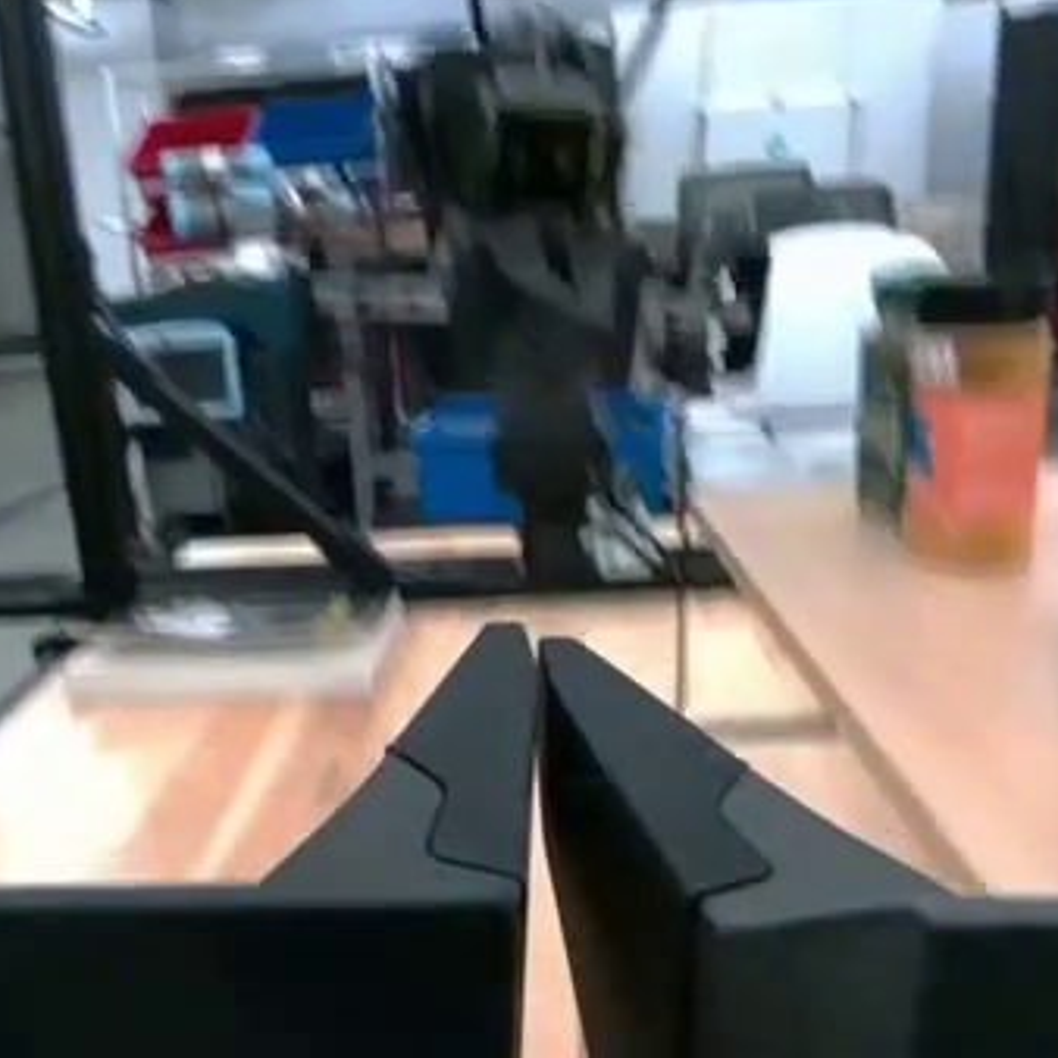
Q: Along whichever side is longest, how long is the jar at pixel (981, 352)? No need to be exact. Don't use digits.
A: eleven centimetres
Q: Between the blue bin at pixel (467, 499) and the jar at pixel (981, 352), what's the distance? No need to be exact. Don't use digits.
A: one hundred ninety-six centimetres
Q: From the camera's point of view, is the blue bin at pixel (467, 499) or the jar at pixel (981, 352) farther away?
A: the blue bin
